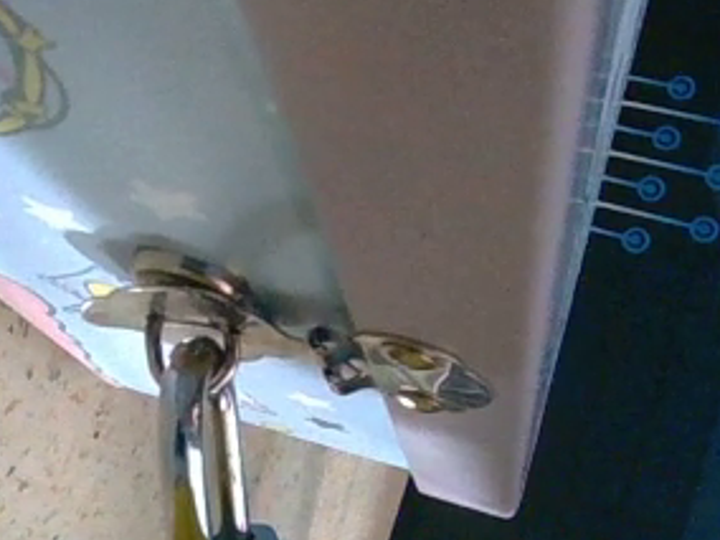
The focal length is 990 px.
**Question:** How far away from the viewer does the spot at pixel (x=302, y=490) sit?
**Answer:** ~0.382 m

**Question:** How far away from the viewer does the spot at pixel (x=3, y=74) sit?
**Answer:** ~0.061 m

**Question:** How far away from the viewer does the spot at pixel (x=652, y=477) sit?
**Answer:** ~0.683 m

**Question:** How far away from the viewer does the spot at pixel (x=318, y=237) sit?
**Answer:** ~0.073 m

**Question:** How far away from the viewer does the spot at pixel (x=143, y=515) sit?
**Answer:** ~0.234 m

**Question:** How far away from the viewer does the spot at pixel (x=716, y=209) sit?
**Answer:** ~0.704 m

